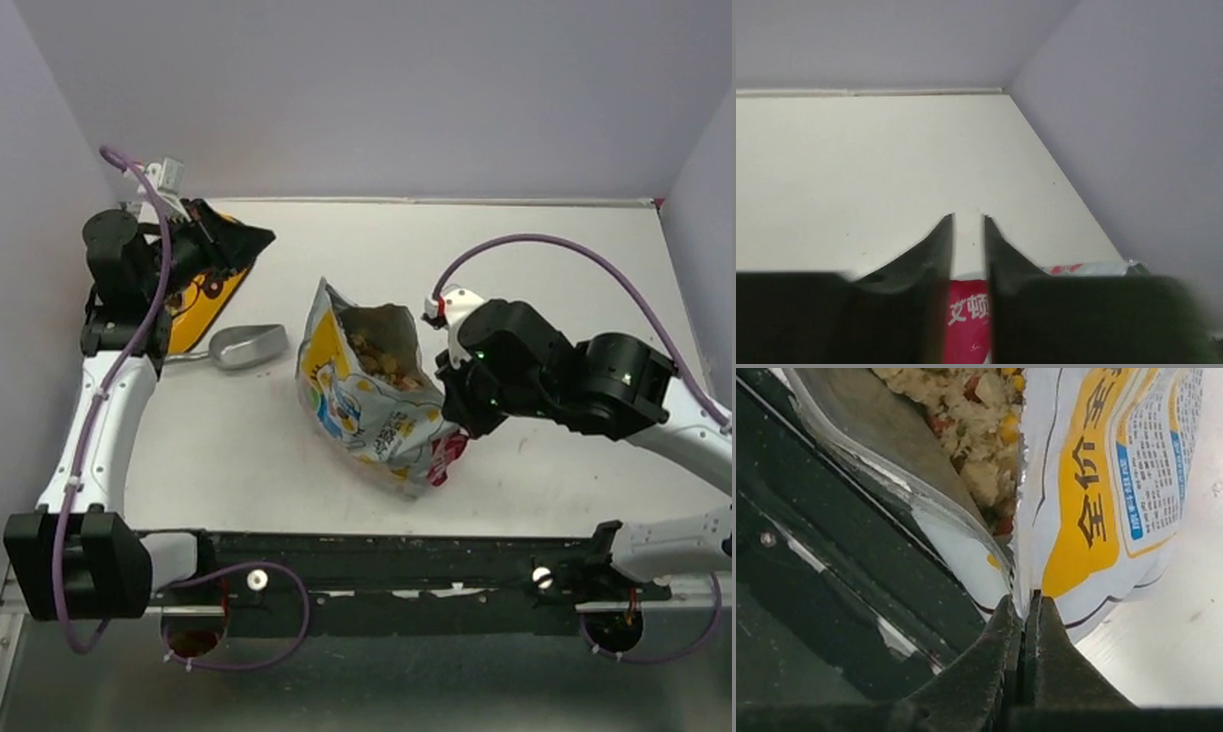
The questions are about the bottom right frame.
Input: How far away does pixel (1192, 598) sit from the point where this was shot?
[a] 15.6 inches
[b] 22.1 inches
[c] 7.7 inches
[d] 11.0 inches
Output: [a]
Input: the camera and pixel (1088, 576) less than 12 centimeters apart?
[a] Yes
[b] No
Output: [b]
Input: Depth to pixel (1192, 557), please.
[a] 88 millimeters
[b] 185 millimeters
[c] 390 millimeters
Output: [c]
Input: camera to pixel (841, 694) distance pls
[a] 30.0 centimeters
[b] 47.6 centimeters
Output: [b]
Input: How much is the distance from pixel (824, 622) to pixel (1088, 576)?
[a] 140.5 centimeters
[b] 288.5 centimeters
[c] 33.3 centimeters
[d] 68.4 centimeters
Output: [c]
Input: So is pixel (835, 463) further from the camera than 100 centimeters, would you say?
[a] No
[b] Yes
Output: [a]
